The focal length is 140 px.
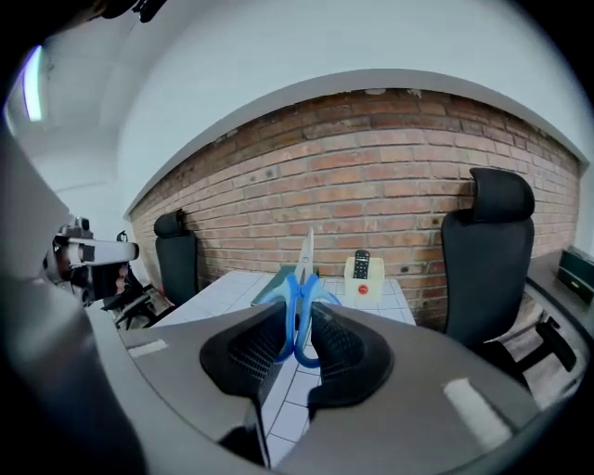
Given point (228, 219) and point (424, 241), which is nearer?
point (424, 241)

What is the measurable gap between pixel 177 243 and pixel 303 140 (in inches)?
37.15

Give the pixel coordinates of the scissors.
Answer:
(300, 295)

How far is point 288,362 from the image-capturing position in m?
0.242

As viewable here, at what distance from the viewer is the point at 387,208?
0.422 meters

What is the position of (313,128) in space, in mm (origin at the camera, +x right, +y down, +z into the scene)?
(56, -376, 429)

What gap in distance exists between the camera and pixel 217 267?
2.638 feet

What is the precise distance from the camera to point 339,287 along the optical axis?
1.595ft

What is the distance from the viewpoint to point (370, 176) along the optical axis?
41.5 cm

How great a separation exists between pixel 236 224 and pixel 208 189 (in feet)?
0.862

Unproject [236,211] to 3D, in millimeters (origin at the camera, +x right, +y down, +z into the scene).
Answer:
(-293, -106, 635)

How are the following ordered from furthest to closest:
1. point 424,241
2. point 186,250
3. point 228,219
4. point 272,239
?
point 186,250 > point 228,219 > point 272,239 > point 424,241

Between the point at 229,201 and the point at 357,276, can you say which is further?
the point at 229,201

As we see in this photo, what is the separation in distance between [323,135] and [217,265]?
2.892 feet

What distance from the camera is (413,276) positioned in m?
0.440

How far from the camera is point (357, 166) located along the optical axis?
421 millimetres

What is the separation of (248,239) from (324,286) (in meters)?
0.405

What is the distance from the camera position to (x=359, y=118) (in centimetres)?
37.0
